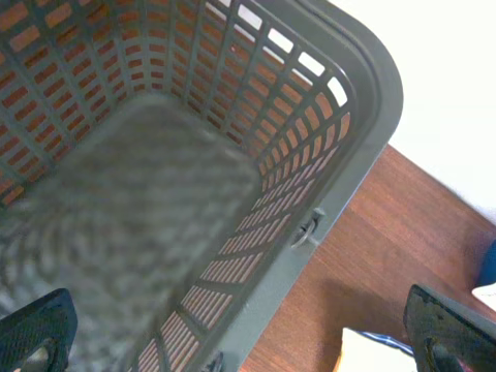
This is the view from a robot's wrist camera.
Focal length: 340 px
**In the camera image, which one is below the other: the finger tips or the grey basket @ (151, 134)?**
The finger tips

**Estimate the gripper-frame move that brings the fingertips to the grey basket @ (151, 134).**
13.0 centimeters to the left / 7.1 centimeters down / 38.7 centimeters forward

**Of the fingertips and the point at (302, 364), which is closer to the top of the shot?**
The fingertips

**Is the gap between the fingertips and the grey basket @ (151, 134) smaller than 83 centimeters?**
Yes

